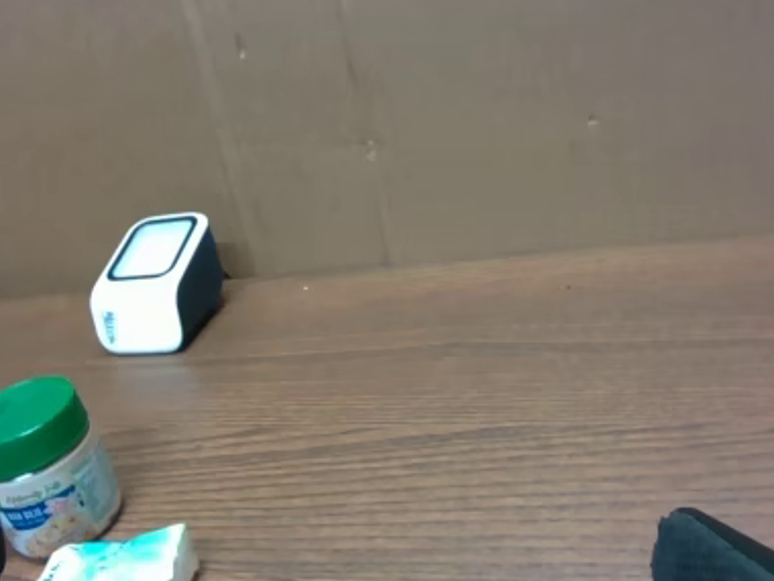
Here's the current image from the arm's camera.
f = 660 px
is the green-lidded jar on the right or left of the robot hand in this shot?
left
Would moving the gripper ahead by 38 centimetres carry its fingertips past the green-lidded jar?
Yes.
